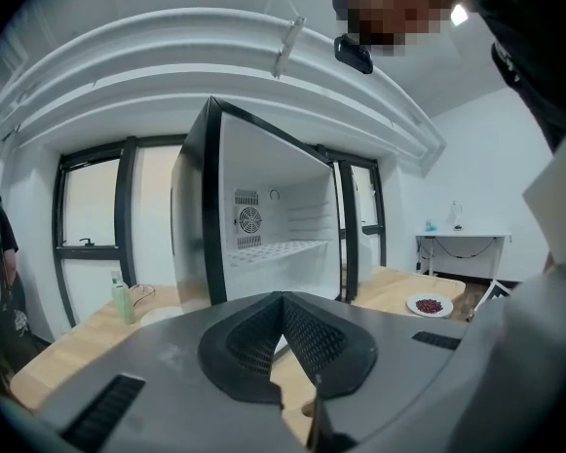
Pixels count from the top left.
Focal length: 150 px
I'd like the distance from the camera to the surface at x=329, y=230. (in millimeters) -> The depth is 463 mm.
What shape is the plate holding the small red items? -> The plate is round.
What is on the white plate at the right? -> Small dark red items
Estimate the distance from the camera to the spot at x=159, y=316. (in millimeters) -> Around 352 mm.
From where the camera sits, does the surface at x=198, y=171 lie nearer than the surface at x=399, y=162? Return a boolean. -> true
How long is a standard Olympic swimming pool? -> An Olympic swimming pool is 50 metres long.
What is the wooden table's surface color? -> Light tan wood
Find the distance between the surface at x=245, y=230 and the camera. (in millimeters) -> Close to 431 mm.
